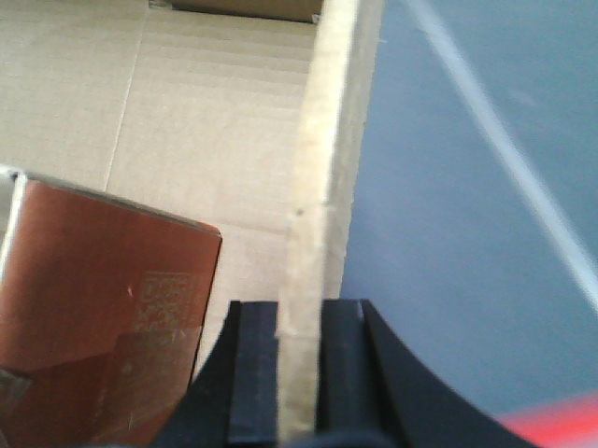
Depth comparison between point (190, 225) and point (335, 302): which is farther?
point (190, 225)
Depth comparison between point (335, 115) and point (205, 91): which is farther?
point (205, 91)
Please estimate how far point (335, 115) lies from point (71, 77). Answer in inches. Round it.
11
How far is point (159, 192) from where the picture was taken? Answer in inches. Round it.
11
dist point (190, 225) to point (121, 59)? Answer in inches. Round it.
6
